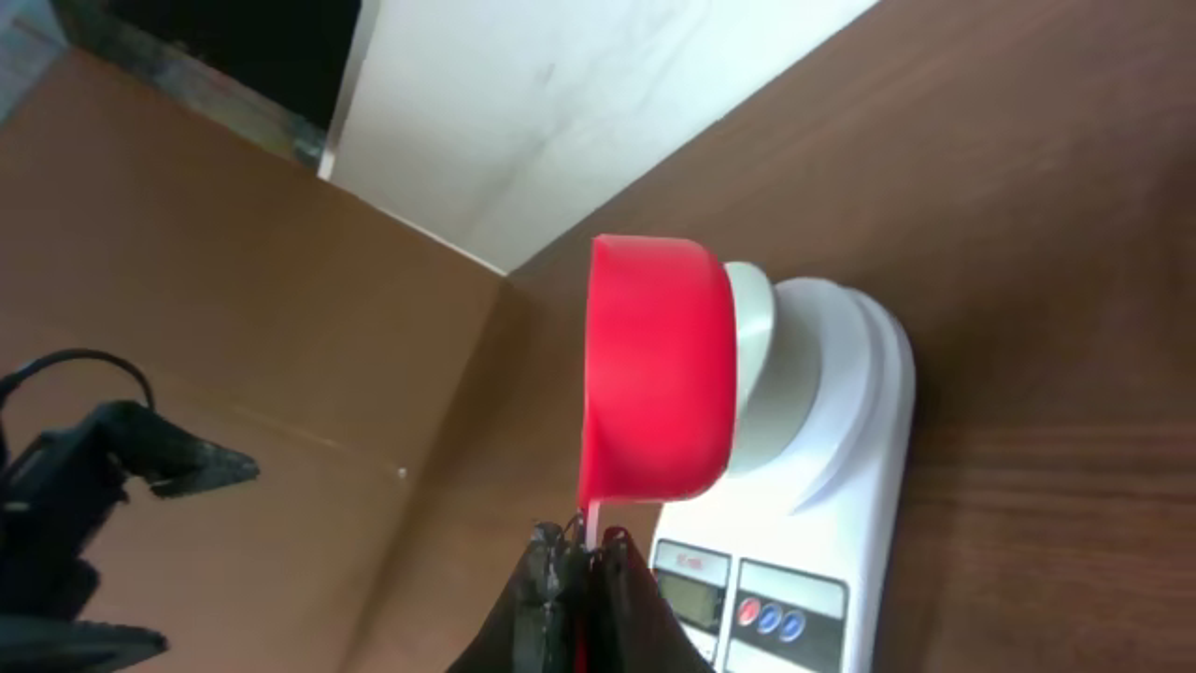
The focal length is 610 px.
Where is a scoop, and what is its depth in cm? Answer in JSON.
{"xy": [658, 427], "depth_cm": 10.5}
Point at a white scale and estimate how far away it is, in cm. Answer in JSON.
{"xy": [770, 548], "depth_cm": 29.8}
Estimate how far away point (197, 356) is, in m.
0.911
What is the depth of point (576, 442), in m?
0.584
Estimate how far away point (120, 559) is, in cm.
81.9
